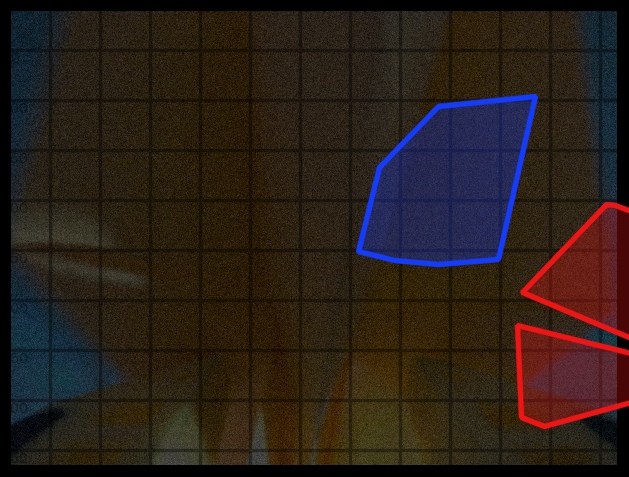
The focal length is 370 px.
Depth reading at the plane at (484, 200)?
99 mm.

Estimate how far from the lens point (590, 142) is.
97 mm.

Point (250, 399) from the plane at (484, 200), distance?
87 mm.

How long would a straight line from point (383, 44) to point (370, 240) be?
49 mm.

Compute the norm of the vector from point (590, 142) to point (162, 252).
117 mm.

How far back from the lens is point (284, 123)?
94 mm.

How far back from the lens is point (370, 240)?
100 mm.

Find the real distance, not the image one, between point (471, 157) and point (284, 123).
49 mm.

